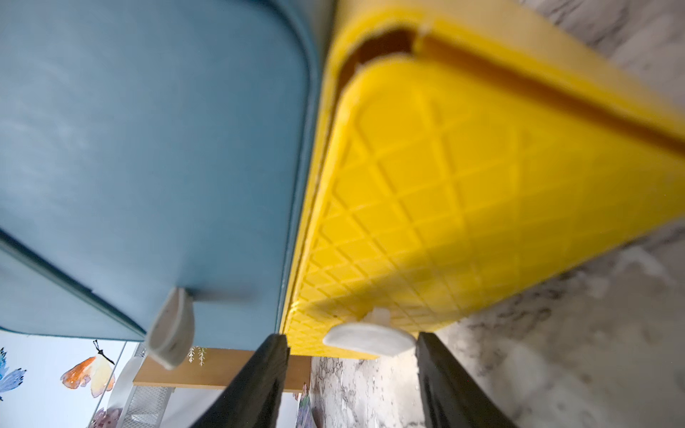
Operator: side-to-side offset of the yellow lowest drawer at (x=498, y=158) from fingertips
[cm] No need to be exact. Digits only. Count right as positive.
Robot: 2
Operator: i need the depth for the yellow lowest drawer at (x=498, y=158)
[cm] No need to be exact. Digits only.
Robot: 4
